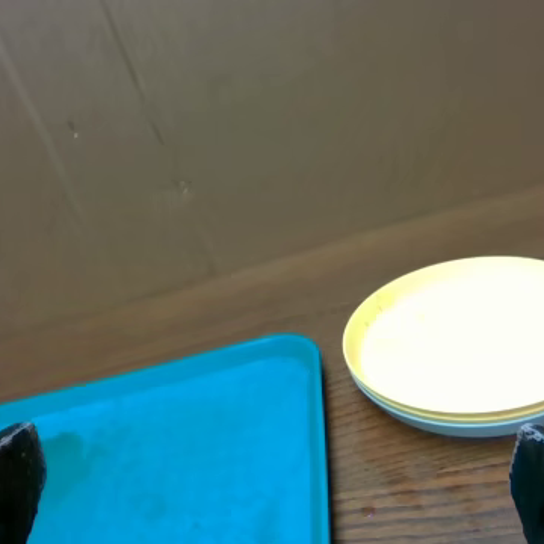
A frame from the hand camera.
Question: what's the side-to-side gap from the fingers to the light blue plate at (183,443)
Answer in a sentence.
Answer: The lateral move that lines the hand up with the light blue plate at (183,443) is 72 mm to the left.

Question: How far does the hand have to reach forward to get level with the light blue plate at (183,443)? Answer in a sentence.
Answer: Along the gripper's pointing direction, the light blue plate at (183,443) lies ahead of the fingertips by 217 mm.

